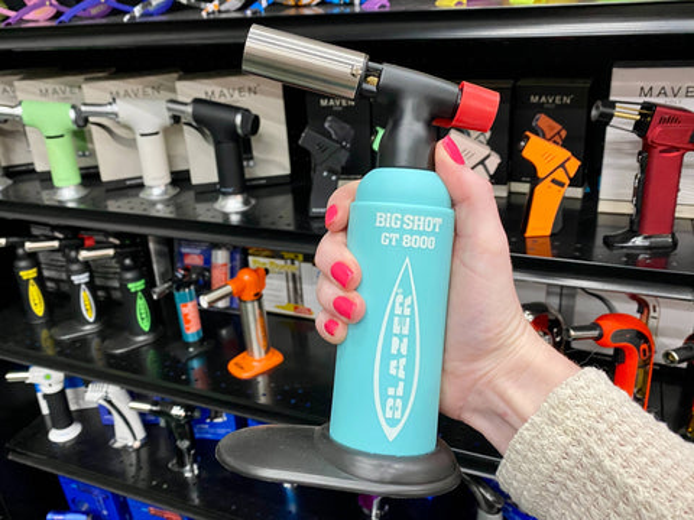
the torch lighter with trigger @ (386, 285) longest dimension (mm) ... 210
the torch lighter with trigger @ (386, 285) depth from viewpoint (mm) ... 446
